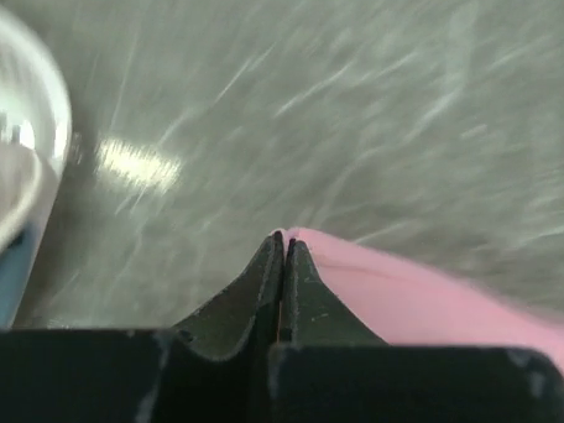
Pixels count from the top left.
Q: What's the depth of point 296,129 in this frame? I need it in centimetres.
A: About 42.7 cm.
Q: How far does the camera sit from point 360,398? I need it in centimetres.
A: Point 360,398 sits about 3.2 cm away.
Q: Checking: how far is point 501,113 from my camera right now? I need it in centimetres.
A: Roughly 49.2 cm from the viewpoint.
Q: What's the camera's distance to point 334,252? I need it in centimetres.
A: It's 41.8 cm away.
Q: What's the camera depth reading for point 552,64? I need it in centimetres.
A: Maybe 51.6 cm.
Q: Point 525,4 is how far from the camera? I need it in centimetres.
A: Approximately 51.0 cm.
